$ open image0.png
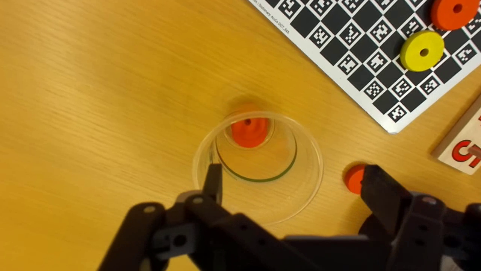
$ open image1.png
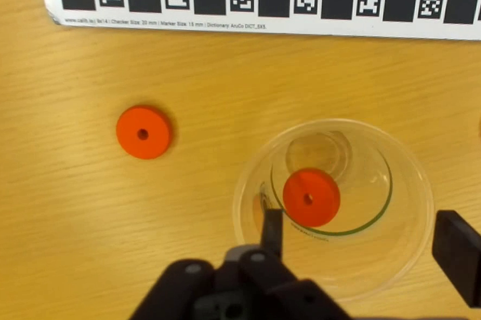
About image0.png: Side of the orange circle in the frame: right.
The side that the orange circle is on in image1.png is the left.
